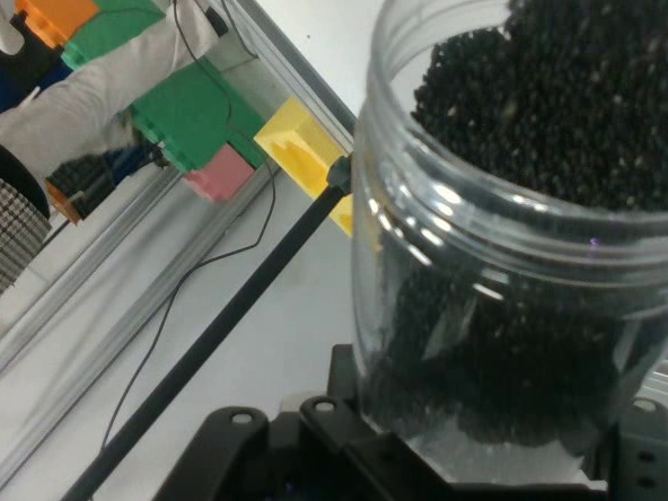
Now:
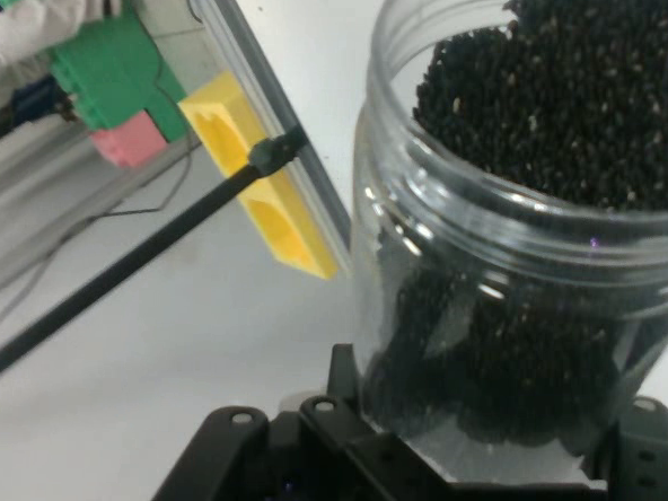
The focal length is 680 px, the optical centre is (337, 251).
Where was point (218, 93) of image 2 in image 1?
[288, 120]
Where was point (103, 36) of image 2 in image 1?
[176, 84]
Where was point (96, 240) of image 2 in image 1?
[208, 276]
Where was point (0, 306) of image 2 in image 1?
[136, 354]
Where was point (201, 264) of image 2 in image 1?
[308, 282]
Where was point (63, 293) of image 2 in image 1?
[189, 332]
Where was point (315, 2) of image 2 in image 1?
[359, 19]
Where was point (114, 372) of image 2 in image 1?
[248, 401]
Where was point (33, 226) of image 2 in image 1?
[150, 273]
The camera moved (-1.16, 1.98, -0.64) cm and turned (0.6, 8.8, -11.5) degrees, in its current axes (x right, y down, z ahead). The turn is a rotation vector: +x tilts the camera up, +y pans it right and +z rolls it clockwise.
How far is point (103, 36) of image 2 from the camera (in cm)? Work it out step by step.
Match in image 1: (176, 84)
Lens distortion: small
Corrected for the turn = (176, 84) rotated by (-0.6, -8.8, 11.5) degrees = (100, 43)
Parallax in y = 43 - 36 = 7 px, too small to triangulate
Depth ≈ 211.2 cm
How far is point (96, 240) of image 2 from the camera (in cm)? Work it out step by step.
Match in image 1: (208, 276)
Lens distortion: small
Corrected for the turn = (208, 276) rotated by (-0.6, -8.8, 11.5) degrees = (93, 246)
Parallax in y = 246 - 240 = 6 px, too small to triangulate
Depth ≈ 208.3 cm
